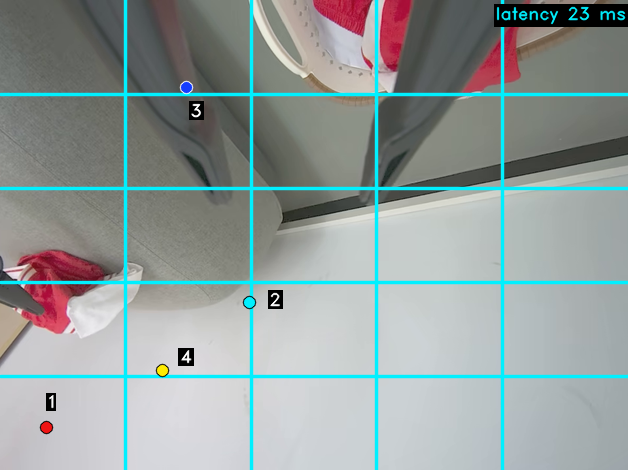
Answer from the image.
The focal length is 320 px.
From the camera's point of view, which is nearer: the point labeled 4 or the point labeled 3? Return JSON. {"value": "point labeled 3"}
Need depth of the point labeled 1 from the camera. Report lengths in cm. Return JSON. {"value_cm": 75.4}
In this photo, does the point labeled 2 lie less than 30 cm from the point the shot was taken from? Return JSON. {"value": false}
